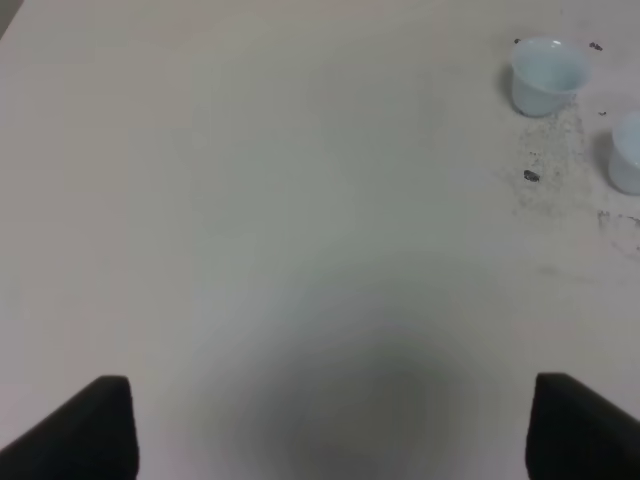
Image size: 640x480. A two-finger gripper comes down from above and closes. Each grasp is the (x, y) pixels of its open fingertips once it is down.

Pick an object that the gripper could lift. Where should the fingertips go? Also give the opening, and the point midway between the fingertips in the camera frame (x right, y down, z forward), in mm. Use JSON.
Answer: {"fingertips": [[491, 79], [583, 109]], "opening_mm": 71, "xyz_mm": [159, -112, 460]}

